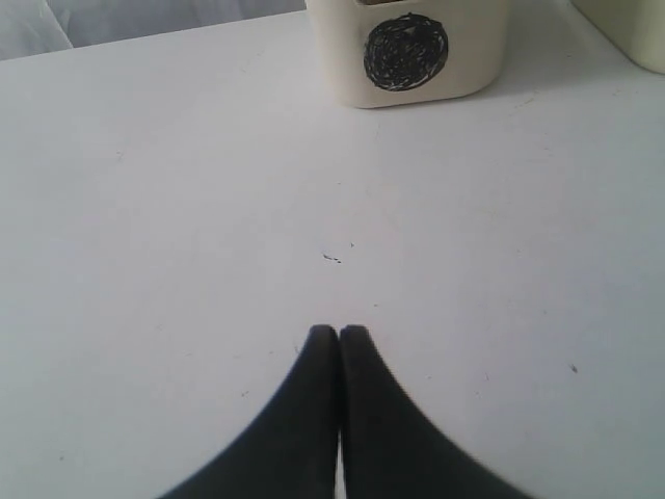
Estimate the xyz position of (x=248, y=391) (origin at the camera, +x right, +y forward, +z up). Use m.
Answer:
(-0.038, 0.239, -0.077)

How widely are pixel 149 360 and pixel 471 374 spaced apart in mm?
159

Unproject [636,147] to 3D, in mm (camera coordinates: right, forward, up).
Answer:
(194, 327, 50)

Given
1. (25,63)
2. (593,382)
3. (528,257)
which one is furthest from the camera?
(25,63)

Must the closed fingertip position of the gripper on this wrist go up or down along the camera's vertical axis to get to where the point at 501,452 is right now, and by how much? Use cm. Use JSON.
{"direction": "down", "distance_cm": 5.5}

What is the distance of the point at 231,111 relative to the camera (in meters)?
0.469

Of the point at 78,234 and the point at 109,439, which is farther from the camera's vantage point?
the point at 78,234

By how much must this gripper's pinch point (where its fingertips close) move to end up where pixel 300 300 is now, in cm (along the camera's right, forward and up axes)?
(-1.8, 15.6, -0.8)

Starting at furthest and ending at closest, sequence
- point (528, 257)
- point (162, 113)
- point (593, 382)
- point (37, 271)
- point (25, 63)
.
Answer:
point (25, 63), point (162, 113), point (37, 271), point (528, 257), point (593, 382)

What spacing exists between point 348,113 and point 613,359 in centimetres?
27.5

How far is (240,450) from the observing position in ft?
0.232

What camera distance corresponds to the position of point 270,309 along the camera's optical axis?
274 millimetres

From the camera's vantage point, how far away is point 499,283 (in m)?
0.262

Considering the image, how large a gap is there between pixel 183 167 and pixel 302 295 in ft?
0.595

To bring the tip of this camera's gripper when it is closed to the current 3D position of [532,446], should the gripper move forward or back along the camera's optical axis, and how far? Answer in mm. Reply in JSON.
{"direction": "forward", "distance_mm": 80}

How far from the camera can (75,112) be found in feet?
1.718

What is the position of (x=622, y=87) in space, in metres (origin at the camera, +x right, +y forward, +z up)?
(0.216, 0.382, 0.102)

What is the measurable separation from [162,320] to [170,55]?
428 millimetres

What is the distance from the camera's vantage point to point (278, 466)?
66mm

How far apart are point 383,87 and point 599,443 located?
0.271 meters

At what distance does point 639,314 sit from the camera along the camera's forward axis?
236 mm

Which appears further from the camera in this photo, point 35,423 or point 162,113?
point 162,113

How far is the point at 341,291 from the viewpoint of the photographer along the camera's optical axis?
275mm

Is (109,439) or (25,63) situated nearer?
(109,439)

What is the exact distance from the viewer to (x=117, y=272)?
0.319 m

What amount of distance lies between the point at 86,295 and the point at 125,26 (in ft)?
1.682

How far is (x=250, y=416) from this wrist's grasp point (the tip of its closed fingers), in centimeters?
12.7
